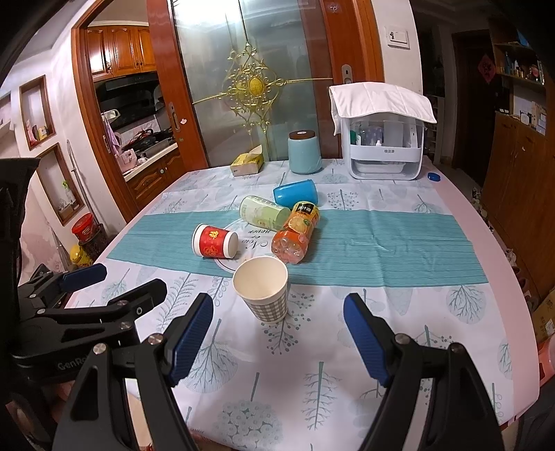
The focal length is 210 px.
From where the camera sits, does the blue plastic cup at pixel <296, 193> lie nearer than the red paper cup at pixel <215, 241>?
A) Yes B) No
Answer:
B
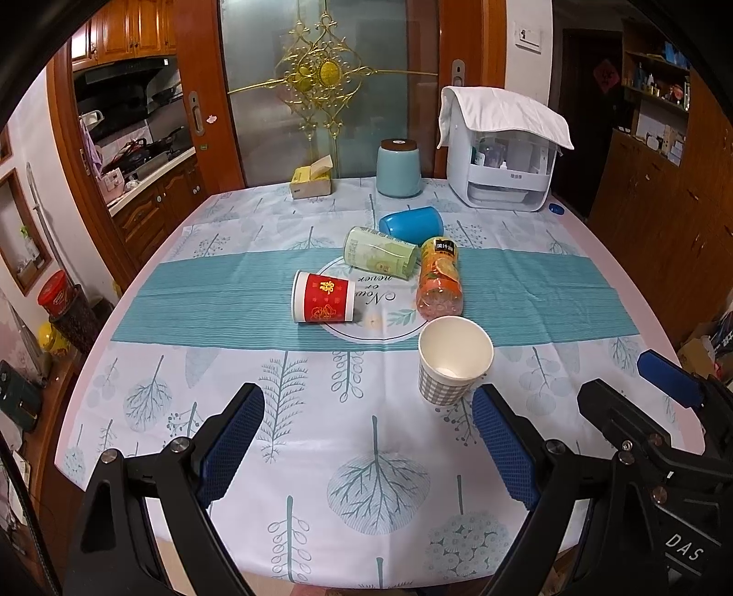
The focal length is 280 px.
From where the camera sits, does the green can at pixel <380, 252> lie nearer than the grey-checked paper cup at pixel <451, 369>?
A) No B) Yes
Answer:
A
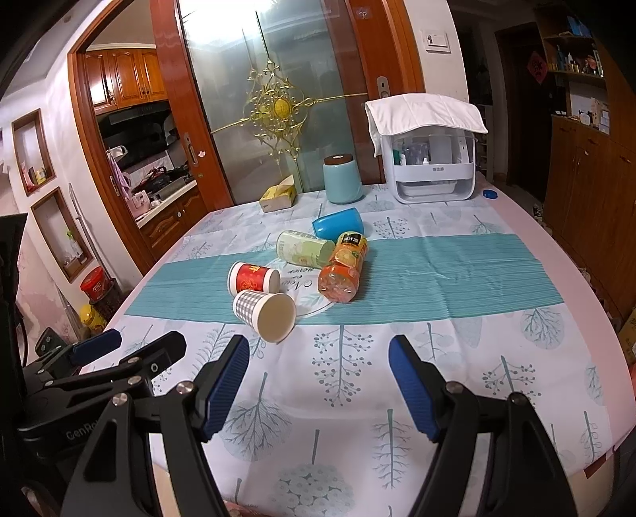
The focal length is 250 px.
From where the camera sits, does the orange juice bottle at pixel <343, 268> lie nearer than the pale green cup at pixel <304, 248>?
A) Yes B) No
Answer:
A
